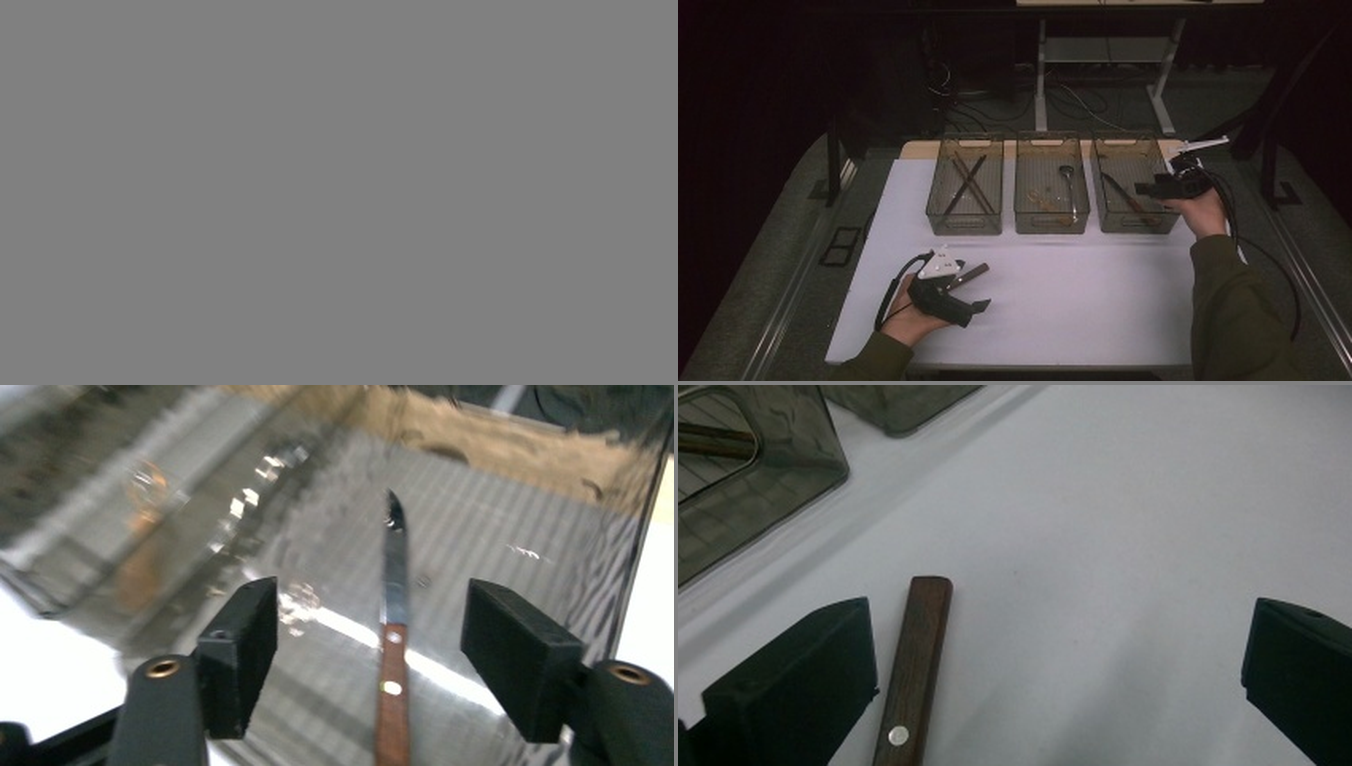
- How far from the camera would you say the spot at pixel <884, 654> is? In millimeters, please.
- about 146 mm
- the wooden handle at pixel <911, 684> further from lens than the spot at pixel <1222, 520>
- no
- Tell me the distance between the spot at pixel <1118, 448> and the wooden handle at pixel <911, 684>. In millimeters, please.
- about 169 mm
- i need the depth for the spot at pixel <761, 504>
In millimeters, please.
- about 166 mm
- Measure the spot at pixel <761, 504> to the spot at pixel <1090, 393>, straight line. In millimeters, please.
- about 199 mm
- Give me the range from the camera to the spot at pixel <1334, 682>. In millimeters, please.
- about 63 mm
- how far away is the spot at pixel <1090, 393> from the camera in this shot
In millimeters, please.
- about 253 mm
- For the log: distance between the spot at pixel <1180, 618> and the spot at pixel <1334, 682>? In millimeters, please.
- about 98 mm
